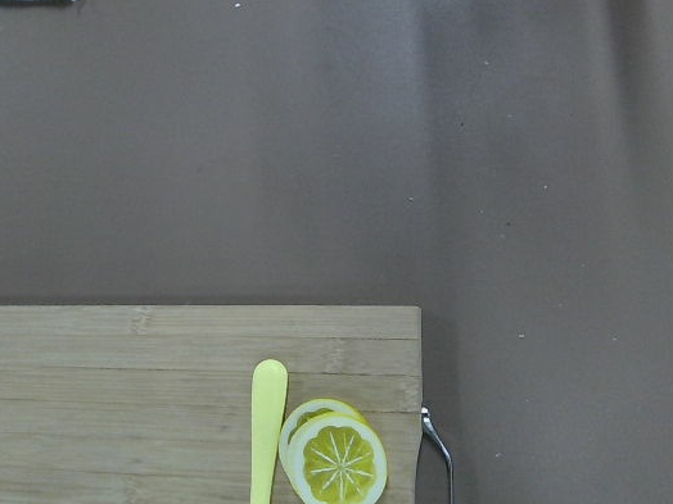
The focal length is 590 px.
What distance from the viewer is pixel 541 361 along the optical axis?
1.200 feet

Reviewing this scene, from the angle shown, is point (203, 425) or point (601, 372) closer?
point (601, 372)

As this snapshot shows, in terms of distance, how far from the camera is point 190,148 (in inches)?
16.81

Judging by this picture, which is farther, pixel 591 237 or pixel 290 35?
pixel 290 35

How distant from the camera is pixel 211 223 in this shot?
0.42 meters

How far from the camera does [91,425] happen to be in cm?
40.3

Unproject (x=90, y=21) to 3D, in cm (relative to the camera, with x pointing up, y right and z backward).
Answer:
(17.4, -18.4, -45.2)

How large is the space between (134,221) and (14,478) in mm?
191

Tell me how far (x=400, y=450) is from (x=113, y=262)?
0.24 m

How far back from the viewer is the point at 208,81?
429mm

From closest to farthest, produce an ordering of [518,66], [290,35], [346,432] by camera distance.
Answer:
[346,432], [518,66], [290,35]

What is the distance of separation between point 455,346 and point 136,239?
0.23 metres

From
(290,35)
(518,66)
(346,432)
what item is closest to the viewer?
(346,432)

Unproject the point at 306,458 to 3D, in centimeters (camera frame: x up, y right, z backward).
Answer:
(-12.3, -1.8, -35.7)

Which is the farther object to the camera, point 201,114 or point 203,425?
point 201,114

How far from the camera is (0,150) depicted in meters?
0.46

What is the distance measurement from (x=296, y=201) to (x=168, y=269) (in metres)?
0.10

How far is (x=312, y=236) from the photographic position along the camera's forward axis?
0.40 metres

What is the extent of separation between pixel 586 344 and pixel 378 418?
13.7 cm

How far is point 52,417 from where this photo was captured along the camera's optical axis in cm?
41.0

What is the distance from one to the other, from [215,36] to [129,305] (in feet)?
0.66

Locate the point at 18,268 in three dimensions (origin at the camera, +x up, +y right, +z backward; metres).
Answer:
(-0.012, -0.232, -0.445)

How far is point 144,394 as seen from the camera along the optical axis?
398 mm
